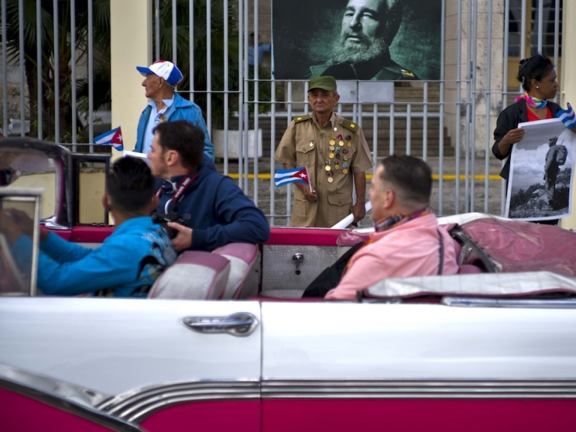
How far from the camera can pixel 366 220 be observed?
968 centimetres

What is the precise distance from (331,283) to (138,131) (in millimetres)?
2675

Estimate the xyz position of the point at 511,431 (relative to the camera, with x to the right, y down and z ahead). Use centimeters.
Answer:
(66, 63, 239)

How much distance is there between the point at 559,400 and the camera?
2.39 meters

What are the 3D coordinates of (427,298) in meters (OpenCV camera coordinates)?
(0.45, 0.27, 2.63)

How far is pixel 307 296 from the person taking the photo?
333 centimetres

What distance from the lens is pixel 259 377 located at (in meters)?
2.39

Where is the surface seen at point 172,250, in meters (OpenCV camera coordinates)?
(-0.44, 0.13, 3.13)

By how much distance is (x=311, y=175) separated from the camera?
582 cm

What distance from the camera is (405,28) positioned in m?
7.02

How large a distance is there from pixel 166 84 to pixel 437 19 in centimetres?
276

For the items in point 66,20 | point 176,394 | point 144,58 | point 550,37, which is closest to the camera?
point 176,394

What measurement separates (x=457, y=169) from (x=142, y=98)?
287 centimetres

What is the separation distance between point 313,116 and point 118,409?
3713 millimetres

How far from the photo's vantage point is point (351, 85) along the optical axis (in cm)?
711

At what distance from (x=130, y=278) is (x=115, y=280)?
0.05 metres

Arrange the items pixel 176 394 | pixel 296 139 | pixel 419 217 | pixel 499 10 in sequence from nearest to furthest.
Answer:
1. pixel 176 394
2. pixel 419 217
3. pixel 296 139
4. pixel 499 10

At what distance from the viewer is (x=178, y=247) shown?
3246mm

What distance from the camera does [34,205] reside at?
249cm

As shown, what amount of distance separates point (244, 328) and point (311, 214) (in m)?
3.44

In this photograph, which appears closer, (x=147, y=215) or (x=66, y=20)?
(x=147, y=215)

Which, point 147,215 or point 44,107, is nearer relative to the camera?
point 147,215

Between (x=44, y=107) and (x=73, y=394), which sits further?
(x=44, y=107)
